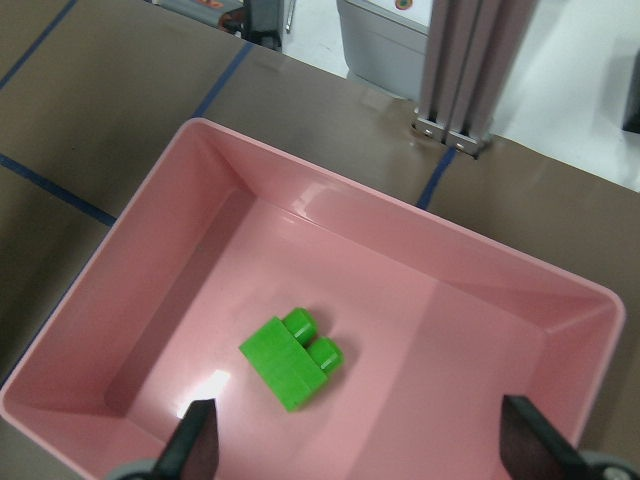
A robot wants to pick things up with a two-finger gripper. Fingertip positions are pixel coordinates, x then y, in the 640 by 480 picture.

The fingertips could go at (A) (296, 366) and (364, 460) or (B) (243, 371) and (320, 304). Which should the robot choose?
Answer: B

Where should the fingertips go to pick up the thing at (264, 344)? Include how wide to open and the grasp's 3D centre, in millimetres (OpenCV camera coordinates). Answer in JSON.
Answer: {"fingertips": [[259, 389], [333, 322]], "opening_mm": 79, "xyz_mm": [-20, 93, 375]}

